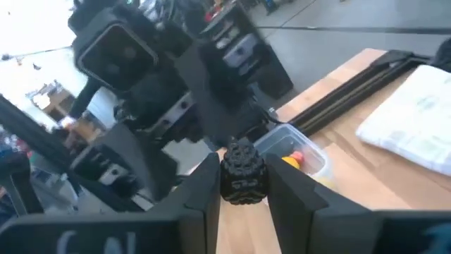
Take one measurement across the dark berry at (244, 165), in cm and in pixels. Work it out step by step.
Physical span: about 2.7 cm
Edges: (244, 204), (245, 141)
Span in the image = sqrt((245 - 244)^2 + (204 - 141)^2) = 63 px
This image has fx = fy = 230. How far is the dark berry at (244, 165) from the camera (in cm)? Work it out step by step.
Distance from the camera = focal length * physical span / span in the image = 230 * 2.7 / 63 = 9.9 cm
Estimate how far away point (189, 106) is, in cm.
19.6
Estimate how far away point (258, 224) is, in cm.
43.5
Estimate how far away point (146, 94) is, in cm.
18.7
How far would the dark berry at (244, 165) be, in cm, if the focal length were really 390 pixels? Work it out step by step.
Distance from the camera = focal length * physical span / span in the image = 390 * 2.7 / 63 = 16.7 cm
